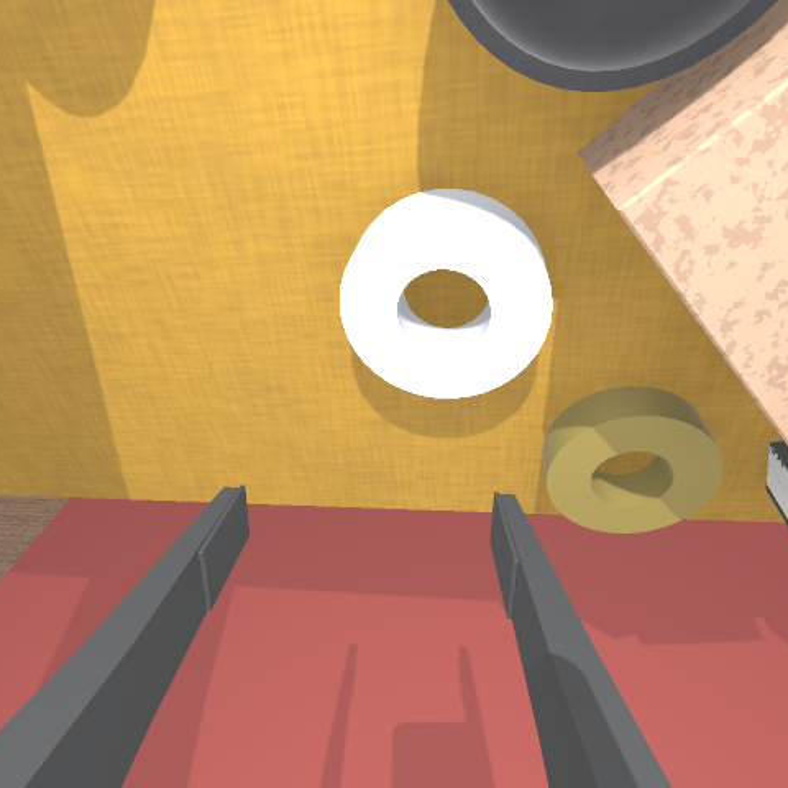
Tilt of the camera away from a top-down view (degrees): 37
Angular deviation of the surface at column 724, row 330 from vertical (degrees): 90
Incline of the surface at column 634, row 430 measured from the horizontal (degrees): 0
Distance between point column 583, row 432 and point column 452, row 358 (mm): 60
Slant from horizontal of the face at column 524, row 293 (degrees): 0
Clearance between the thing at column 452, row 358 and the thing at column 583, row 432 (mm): 37
